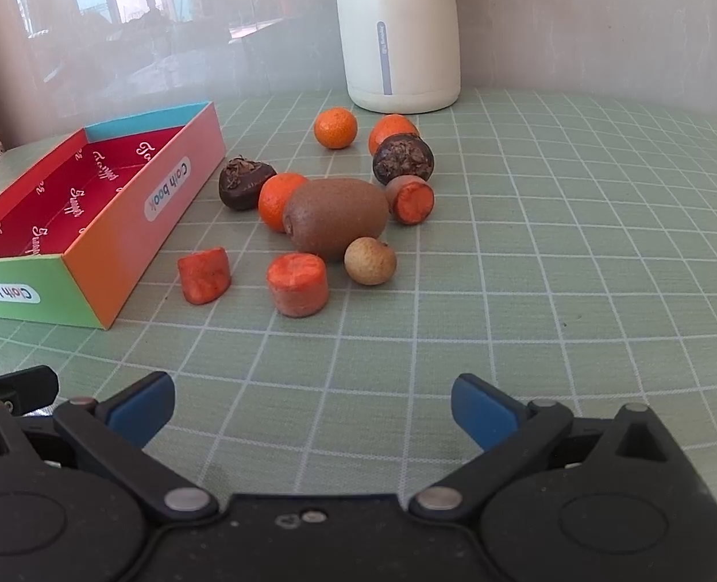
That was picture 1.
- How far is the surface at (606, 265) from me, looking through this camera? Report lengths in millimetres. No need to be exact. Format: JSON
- {"value_mm": 231}
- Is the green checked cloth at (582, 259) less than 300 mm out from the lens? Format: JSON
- {"value": true}
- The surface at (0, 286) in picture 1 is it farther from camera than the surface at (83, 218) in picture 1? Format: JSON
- {"value": false}
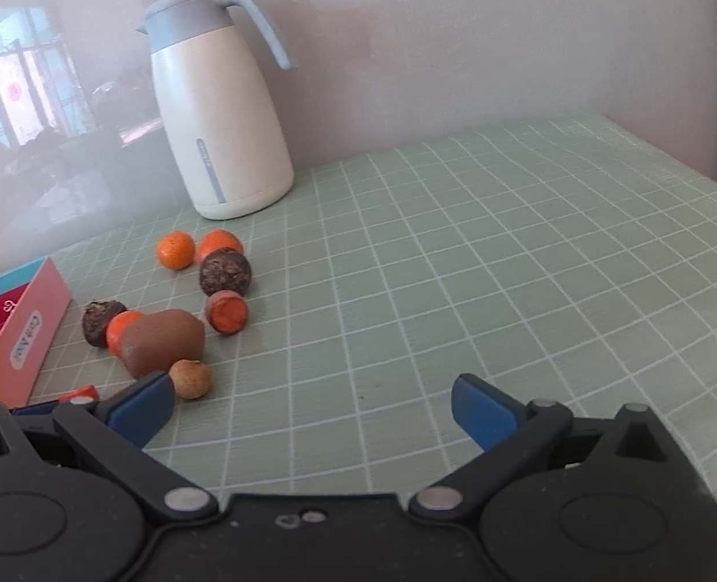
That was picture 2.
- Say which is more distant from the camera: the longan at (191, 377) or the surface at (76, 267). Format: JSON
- {"value": "surface at (76, 267)"}
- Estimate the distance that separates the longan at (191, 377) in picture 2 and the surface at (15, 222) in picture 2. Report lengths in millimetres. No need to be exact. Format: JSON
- {"value_mm": 584}
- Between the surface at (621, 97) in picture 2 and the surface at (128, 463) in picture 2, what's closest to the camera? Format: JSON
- {"value": "surface at (128, 463) in picture 2"}
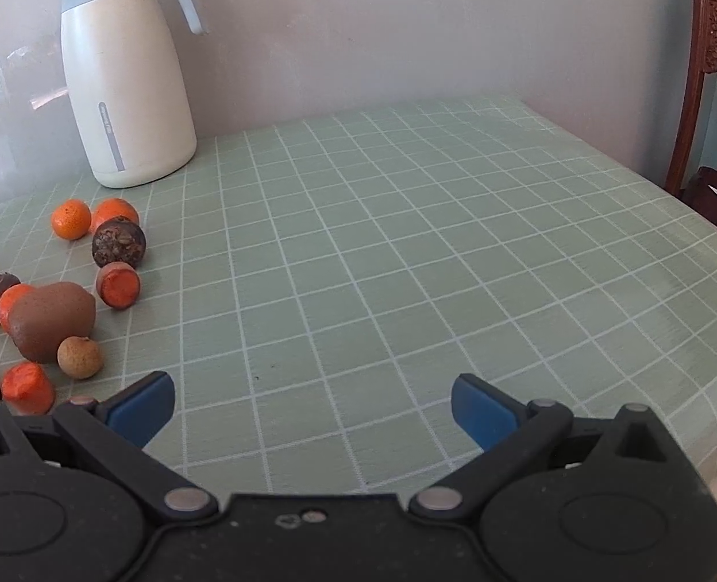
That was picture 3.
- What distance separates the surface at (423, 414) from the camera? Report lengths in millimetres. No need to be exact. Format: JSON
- {"value_mm": 194}
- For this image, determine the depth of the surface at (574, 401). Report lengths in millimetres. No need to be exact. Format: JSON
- {"value_mm": 191}
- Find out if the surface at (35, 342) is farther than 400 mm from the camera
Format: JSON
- {"value": false}
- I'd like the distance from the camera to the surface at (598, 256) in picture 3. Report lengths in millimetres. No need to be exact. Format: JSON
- {"value_mm": 276}
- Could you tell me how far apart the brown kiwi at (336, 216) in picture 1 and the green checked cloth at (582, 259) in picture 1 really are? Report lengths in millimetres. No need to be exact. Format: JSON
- {"value_mm": 152}
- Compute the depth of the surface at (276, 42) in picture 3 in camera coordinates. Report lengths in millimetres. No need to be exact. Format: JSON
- {"value_mm": 474}
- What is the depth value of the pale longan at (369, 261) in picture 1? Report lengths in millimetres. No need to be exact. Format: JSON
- {"value_mm": 221}
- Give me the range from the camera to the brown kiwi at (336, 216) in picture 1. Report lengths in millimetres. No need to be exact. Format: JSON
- {"value_mm": 229}
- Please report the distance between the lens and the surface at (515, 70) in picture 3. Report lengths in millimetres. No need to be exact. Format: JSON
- {"value_mm": 589}
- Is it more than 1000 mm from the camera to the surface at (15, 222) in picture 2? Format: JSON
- {"value": false}
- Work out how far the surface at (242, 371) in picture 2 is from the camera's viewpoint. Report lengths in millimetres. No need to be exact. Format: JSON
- {"value_mm": 269}
